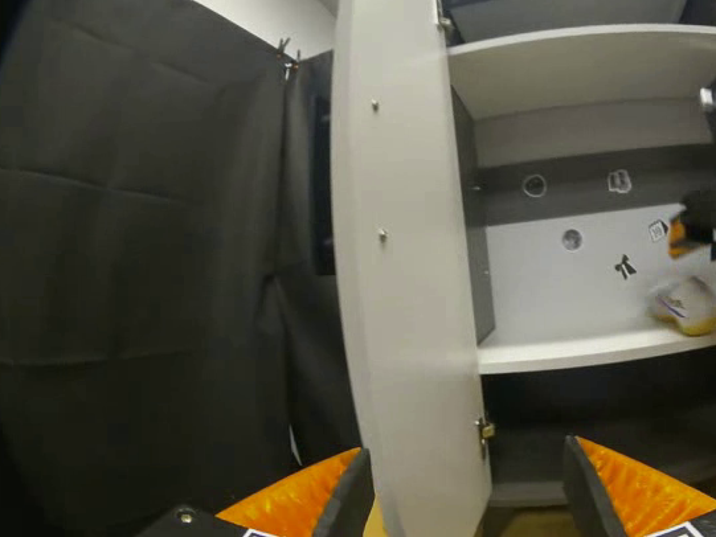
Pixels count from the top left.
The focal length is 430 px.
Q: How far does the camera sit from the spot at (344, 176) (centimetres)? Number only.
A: 24.9
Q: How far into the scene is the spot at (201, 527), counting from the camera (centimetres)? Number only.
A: 8.7
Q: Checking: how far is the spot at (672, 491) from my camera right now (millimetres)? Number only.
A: 80
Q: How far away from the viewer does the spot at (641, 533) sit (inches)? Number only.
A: 2.7
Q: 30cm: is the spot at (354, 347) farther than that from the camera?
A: no
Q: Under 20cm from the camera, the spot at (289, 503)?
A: yes
